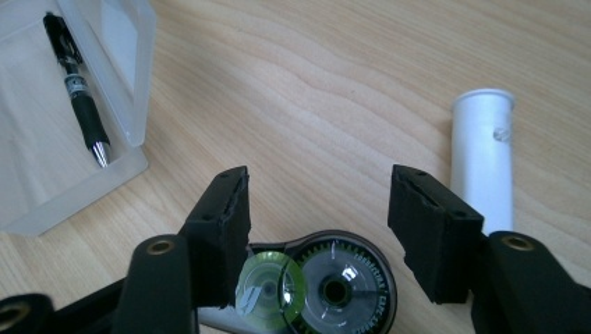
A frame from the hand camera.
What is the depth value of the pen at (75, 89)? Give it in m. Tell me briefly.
I'd say 0.181m.
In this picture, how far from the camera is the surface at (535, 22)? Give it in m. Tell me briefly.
The surface at (535, 22) sits about 0.183m away.
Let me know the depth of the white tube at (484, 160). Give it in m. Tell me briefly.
About 0.129m from the camera.
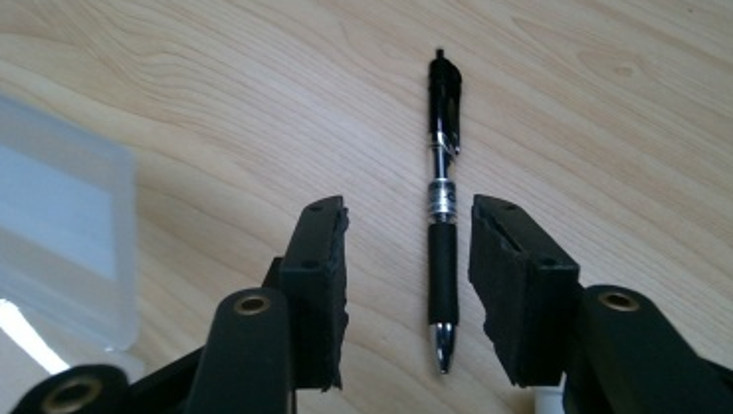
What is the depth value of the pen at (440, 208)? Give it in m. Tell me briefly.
I'd say 0.172m.
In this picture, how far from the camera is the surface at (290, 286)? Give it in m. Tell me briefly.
The surface at (290, 286) sits about 0.075m away.
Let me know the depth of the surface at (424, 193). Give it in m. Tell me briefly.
About 0.186m from the camera.
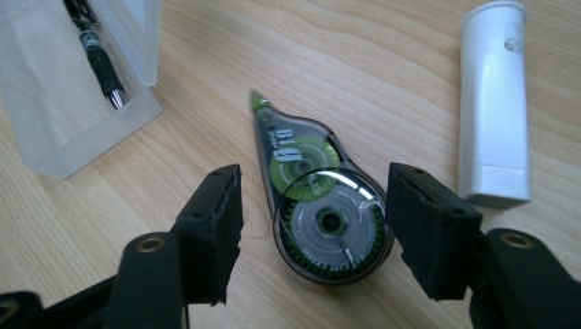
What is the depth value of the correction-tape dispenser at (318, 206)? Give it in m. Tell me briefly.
I'd say 0.122m.
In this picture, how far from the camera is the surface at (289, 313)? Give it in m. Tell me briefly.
The surface at (289, 313) sits about 0.124m away.
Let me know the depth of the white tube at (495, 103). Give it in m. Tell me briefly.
About 0.120m from the camera.
